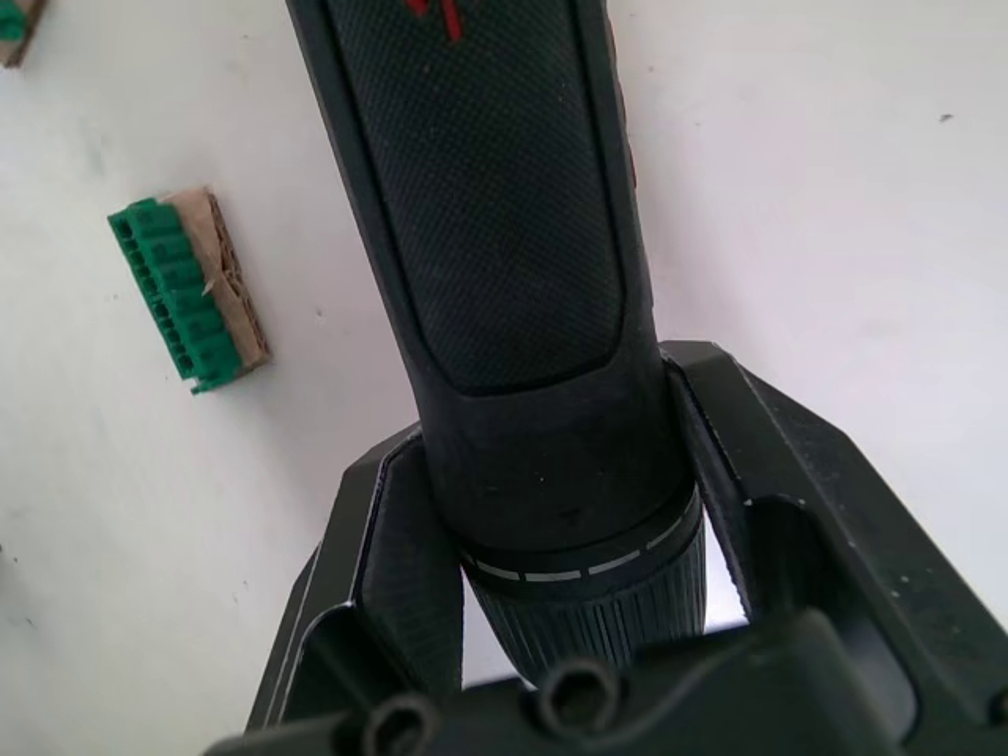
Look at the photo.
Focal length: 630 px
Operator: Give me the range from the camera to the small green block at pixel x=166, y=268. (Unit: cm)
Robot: 14.1 cm
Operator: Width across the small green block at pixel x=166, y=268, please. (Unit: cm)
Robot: 1.4 cm
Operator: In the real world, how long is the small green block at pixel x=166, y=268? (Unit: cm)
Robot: 4.4 cm
